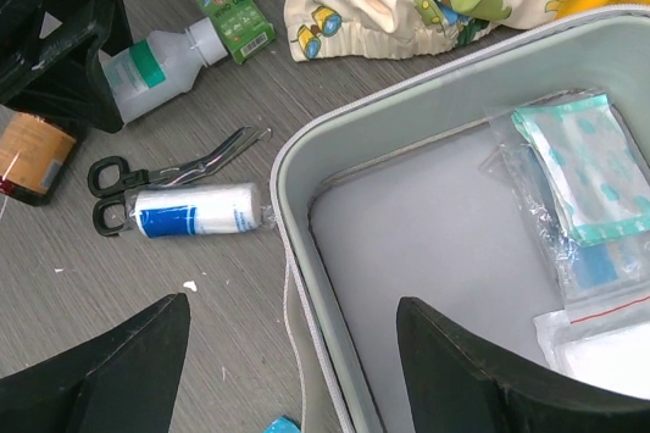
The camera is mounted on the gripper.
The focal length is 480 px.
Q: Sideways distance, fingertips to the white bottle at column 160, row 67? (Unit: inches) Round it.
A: 4 inches to the left.
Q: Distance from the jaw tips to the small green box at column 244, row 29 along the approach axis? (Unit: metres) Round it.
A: Roughly 0.26 metres.
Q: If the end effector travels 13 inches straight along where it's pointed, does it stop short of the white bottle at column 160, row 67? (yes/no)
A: No.
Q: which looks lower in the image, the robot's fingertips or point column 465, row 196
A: The robot's fingertips.
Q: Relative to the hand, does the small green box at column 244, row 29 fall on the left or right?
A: Left.
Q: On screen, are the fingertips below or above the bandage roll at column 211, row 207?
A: Below.
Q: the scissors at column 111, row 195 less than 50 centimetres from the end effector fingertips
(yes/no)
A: Yes.
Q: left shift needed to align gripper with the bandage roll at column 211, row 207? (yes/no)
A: Yes.
